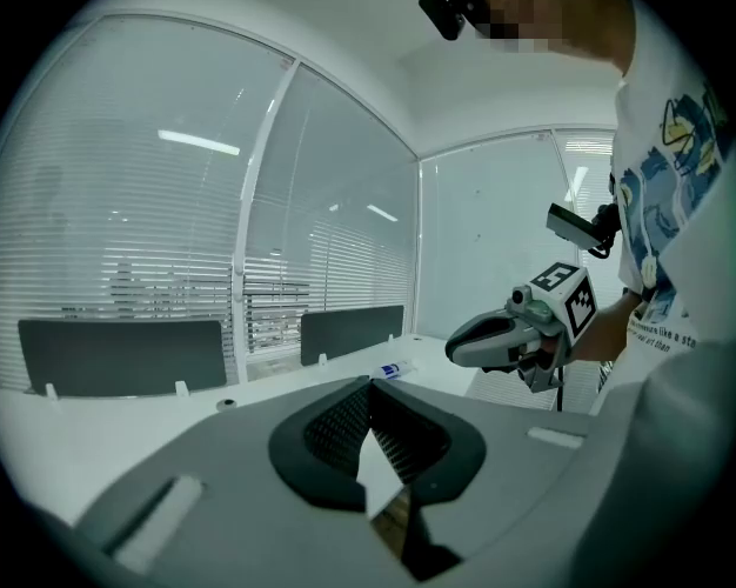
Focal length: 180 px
Query: depth check: the point at column 423, row 346 vs the point at column 410, row 186, which is farther
Result: the point at column 410, row 186
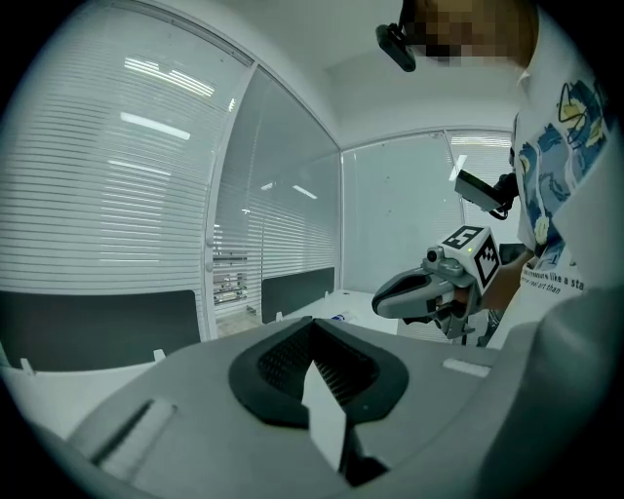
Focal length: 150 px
Query: depth check: the point at column 317, row 132 vs the point at column 299, row 291, which is farther
Result: the point at column 317, row 132
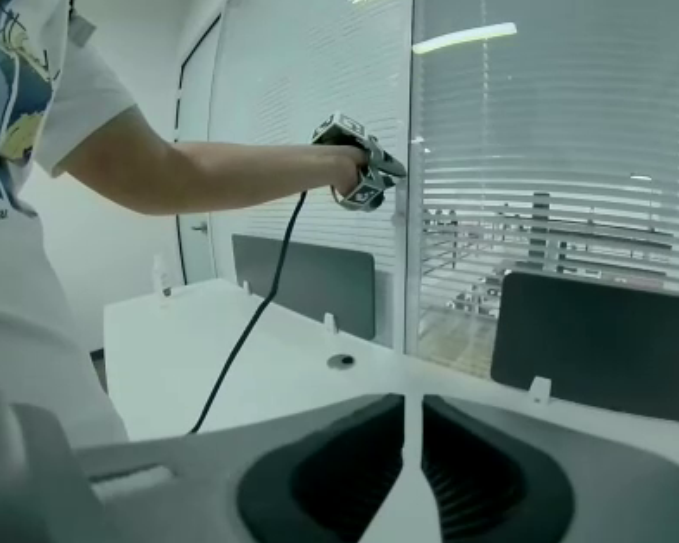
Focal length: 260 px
Query: depth check: the point at column 196, row 83 vs the point at column 213, row 410, which is farther
Result: the point at column 196, row 83
